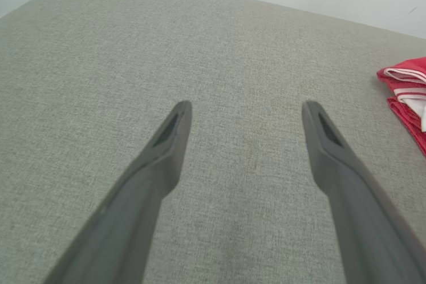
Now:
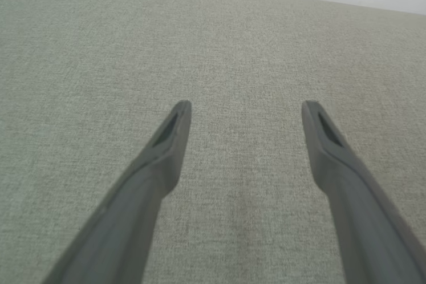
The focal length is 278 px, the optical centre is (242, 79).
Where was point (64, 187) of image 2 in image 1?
hidden
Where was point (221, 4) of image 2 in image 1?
[277, 16]
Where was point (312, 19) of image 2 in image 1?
[354, 36]
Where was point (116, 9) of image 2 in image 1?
[196, 11]
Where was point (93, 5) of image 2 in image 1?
[178, 6]
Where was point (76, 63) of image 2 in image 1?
[170, 46]
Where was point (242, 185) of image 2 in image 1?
[295, 144]
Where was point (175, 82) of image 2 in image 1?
[245, 69]
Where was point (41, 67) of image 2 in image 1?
[146, 45]
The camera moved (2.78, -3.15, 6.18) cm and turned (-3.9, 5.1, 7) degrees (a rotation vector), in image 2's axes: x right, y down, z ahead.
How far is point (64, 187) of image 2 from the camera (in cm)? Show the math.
In image 1: hidden, so can't triangulate
Estimated depth ≈ 15.4 cm
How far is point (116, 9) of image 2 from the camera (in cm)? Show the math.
In image 1: (196, 11)
Lens distortion: small
With the camera's turn undone = (196, 11) rotated by (3.9, -5.1, -7) degrees = (160, -3)
Parallax in x = 160 - 116 = 44 px
Pixels from centre = 160 - 242 = -82 px
Depth = (focal length × move right - pixels from centre × move ahead) / parallax = (278 × 2.78 - (-82) × 6.18) / 44 = (772.84 - (-506.76)) / 44 = 1279.6 / 44 = 29.1 cm
